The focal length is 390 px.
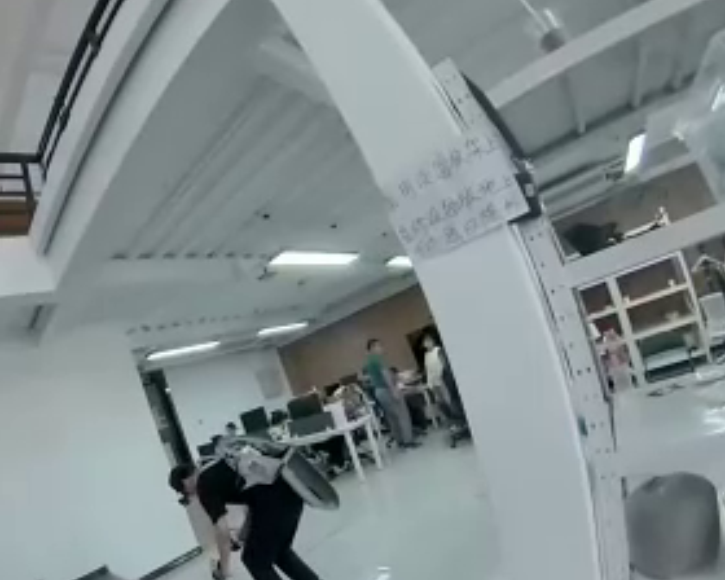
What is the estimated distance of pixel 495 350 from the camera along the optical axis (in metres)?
0.899

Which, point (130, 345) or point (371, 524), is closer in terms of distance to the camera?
point (371, 524)

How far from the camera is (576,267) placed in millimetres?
902

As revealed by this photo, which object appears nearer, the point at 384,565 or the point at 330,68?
the point at 330,68

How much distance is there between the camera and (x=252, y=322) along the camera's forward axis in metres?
5.410

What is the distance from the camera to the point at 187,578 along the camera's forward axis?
2899 mm

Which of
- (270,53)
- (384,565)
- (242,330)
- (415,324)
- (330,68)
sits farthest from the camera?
(415,324)

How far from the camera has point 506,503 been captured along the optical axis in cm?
86.1

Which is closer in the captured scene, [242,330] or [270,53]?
[270,53]

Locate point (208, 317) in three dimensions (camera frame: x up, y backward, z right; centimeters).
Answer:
(-30.5, -500.8, -203.7)

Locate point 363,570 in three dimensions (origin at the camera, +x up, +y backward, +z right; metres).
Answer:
(-2.080, -2.521, 0.139)

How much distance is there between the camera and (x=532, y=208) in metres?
0.911

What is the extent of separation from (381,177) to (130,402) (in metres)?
3.957

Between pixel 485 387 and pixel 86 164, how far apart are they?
2.272 m

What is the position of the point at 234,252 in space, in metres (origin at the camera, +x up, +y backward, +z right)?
(0.429, -4.008, -1.297)

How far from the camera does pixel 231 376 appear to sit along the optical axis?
5.062 m

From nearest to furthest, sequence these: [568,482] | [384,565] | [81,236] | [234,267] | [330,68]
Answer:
[568,482], [330,68], [81,236], [384,565], [234,267]

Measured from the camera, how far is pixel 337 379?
5740 millimetres

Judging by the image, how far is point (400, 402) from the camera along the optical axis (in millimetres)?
5694

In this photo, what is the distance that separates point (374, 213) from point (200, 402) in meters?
3.120

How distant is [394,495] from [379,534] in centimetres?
91.5

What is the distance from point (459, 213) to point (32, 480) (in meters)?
4.038

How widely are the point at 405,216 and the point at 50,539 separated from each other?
13.180ft
